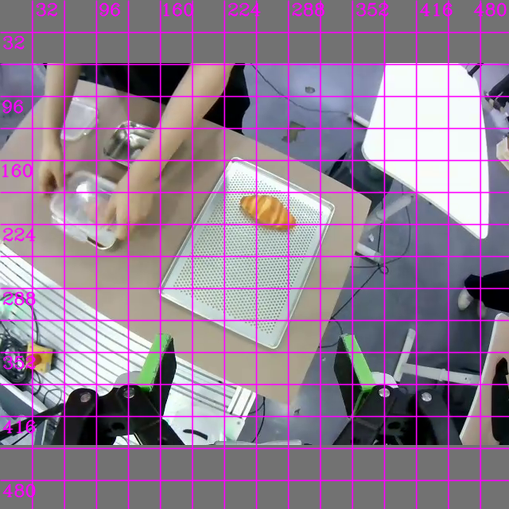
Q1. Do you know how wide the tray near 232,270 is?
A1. Close to 308 mm.

